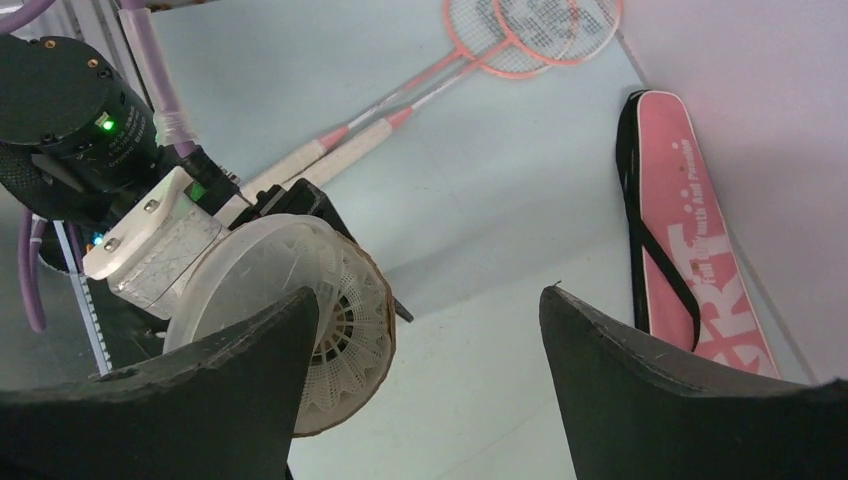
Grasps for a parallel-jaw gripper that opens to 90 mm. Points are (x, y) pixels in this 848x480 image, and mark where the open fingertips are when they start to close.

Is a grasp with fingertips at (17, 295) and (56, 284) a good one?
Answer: Yes

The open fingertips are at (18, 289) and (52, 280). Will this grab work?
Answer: Yes

